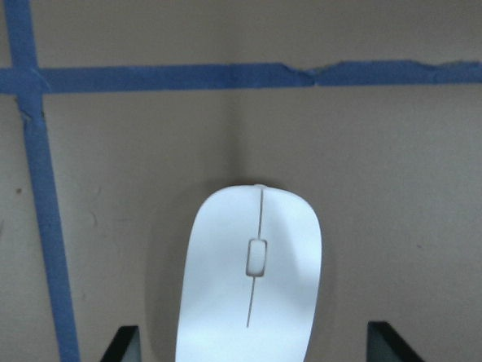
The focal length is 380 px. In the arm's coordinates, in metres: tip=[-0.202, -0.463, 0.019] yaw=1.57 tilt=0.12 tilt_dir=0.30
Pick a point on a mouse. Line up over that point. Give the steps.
Mouse: pixel (250, 285)
Spot straight below the gripper: (249, 325)
Error right in the image ~ 0.000 m
Error up in the image ~ 0.018 m
Image right, in the arm's axes = (cos(yaw), sin(yaw)) = (cos(1.57), sin(1.57)) = (0.001, 1.000)
Image up, in the arm's axes = (-sin(yaw), cos(yaw)) = (-1.000, 0.001)
Move = error right * image right + error up * image up = 0.000 * (0.001, 1.000) + 0.018 * (-1.000, 0.001) = (-0.018, 0.000) m
Goal = tip + move = (-0.202, -0.463) + (-0.018, 0.000) = (-0.220, -0.463) m
Length of the move = sqrt((-0.018)**2 + 0.000**2) = 0.018 m
Already lined up (within 0.02 m)? 0.018 < 0.02, so yes
